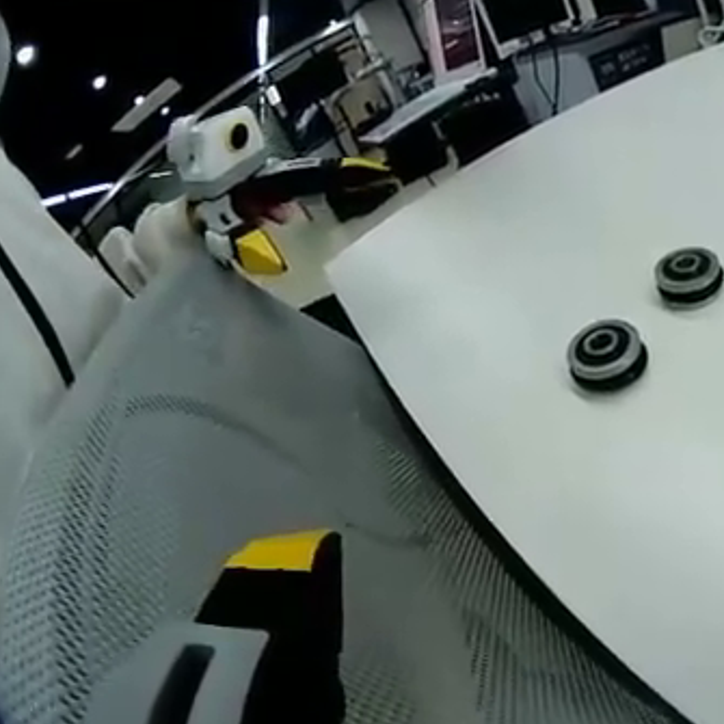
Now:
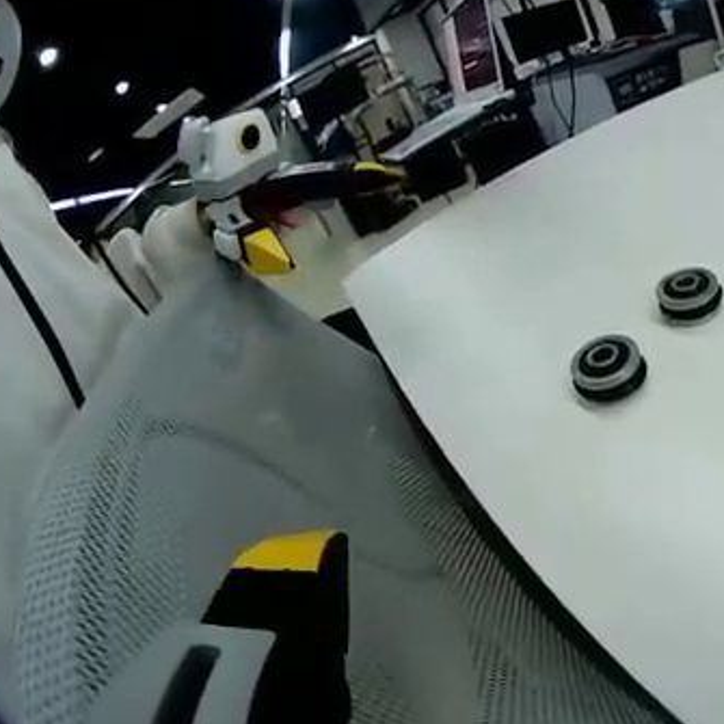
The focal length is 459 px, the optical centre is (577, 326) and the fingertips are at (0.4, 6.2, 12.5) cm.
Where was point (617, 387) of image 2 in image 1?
[616, 376]
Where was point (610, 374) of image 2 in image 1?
[609, 363]
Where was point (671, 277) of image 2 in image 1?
[669, 258]
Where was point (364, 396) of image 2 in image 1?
[348, 385]
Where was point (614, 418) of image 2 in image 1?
[613, 408]
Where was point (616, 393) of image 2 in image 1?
[616, 383]
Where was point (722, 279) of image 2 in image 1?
out of view
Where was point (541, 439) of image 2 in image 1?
[537, 429]
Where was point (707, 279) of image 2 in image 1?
[708, 260]
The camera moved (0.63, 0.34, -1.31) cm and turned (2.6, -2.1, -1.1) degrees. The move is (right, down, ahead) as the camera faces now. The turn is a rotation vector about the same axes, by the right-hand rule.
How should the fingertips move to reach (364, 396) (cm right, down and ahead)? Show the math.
Match in image 1: (348, 385)
Lens distortion: too large to triangulate
Depth by eye ≈ 32.8 cm
Right of the camera ≈ -16.7 cm
Down from the camera ≈ 5.4 cm
Offset = (right, down, depth) - fingertips = (-16.7, 5.4, 32.8) - (0.4, 6.2, 12.5) = (-17.1, -0.8, 20.3) cm
Would the fingertips close on that exact spot? no
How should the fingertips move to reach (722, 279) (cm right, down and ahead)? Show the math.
Match in image 1: out of view, so can't triangulate
Depth by eye ≈ 31.4 cm
Right of the camera ≈ 10.3 cm
Down from the camera ≈ -3.3 cm
Offset = (right, down, depth) - fingertips = (10.3, -3.3, 31.4) - (0.4, 6.2, 12.5) = (9.9, -9.5, 18.9) cm
Would the fingertips close on that exact spot? no
